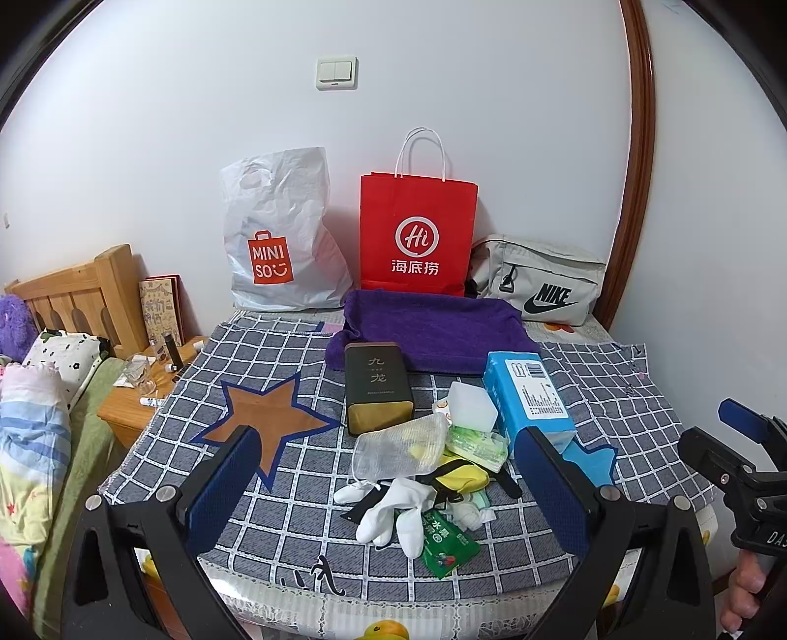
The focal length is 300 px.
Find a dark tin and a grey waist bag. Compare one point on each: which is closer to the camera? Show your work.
Dark tin: pixel (376, 387), depth ~ 35.7 cm
Grey waist bag: pixel (541, 280), depth ~ 59.4 cm
Depths: 35.7 < 59.4
Answer: dark tin
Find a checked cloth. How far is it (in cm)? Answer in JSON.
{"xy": [614, 394], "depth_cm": 43.4}
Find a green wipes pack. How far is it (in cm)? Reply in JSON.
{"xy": [474, 440], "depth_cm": 32.0}
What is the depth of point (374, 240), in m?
0.583
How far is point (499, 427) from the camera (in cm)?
38.2
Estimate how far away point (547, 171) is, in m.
0.583
